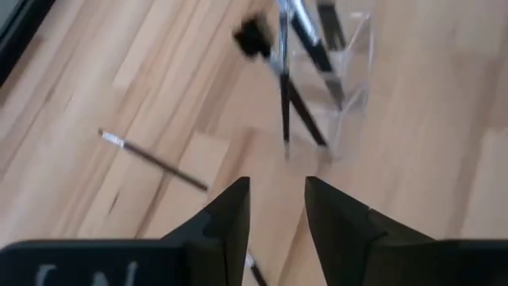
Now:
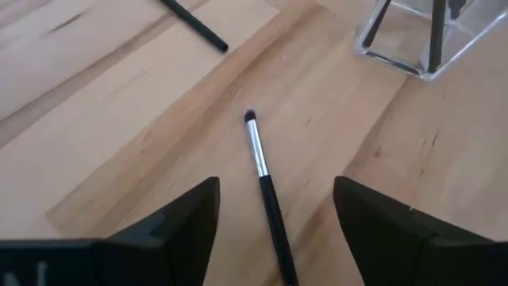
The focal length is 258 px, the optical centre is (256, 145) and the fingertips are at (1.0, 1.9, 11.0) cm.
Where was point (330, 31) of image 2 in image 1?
[265, 147]
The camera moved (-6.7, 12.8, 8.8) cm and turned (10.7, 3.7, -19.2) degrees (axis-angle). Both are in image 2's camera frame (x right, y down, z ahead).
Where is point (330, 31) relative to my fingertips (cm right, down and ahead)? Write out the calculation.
Match in image 1: (265, 147)
Lens distortion: small
Without the rotation = (265, 147) rotated by (-10.7, -3.7, 19.2) degrees = (239, 195)
Parallax in y = 195 - 31 = 164 px
Pixels from centre = 195 - 145 = 50 px
Depth = (focal length * move down - pixels from centre * move ahead) / parallax = (258 * 12.8 - 50 * 8.8) / 164 = (3302.4 - 440) / 164 = 2862.4 / 164 = 17.5 cm
Right of the camera = (x - centre x) * depth / focal length = (330 - 256) * 17.5 / 258 = 5.0 cm
Down from the camera = (y - centre y) * depth / focal length = (31 - 145) * 17.5 / 258 = -7.7 cm
From the fingertips = (right, down, depth) - fingertips = (5.0, -7.7, 17.5) - (1.0, 1.9, 11.0) = (4.0, -9.6, 6.5) cm
Would the fingertips close on that exact spot? no
